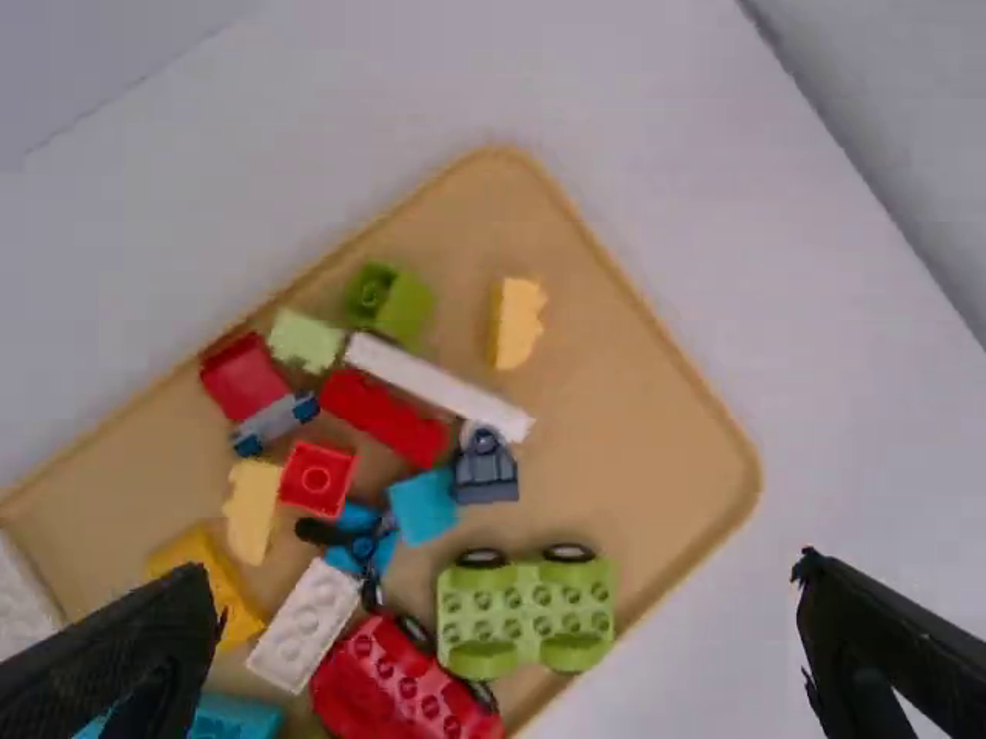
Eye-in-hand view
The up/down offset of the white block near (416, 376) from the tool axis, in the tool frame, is 58 mm down.
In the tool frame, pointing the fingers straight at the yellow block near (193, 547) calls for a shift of 158 mm left and 137 mm down.
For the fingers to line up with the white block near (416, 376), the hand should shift 44 mm left.
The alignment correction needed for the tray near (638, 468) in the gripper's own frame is 77 mm right and 132 mm down.
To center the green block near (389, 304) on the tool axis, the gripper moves 59 mm left and 28 mm down.
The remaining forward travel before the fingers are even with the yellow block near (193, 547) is 162 mm.
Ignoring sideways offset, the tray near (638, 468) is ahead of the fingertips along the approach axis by 223 mm.
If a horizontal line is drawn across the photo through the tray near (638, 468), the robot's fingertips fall below it.
